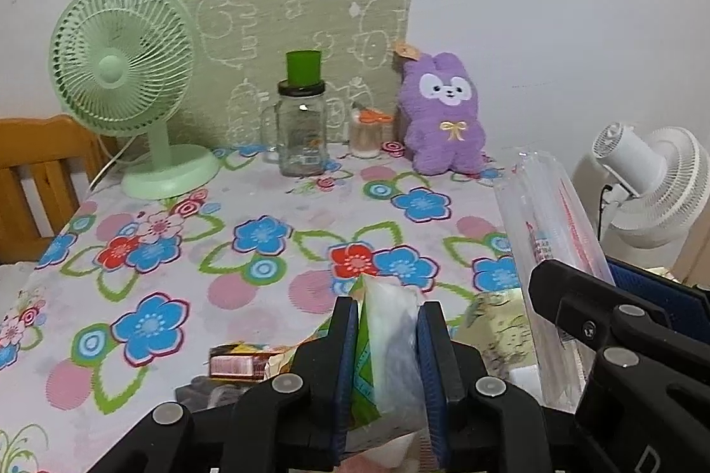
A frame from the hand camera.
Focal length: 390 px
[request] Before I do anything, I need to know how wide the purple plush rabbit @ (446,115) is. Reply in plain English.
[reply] My estimate is 13 cm.
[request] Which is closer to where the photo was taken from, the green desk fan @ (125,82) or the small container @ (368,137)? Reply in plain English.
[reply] the green desk fan
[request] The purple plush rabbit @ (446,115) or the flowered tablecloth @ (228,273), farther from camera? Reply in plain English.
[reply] The purple plush rabbit.
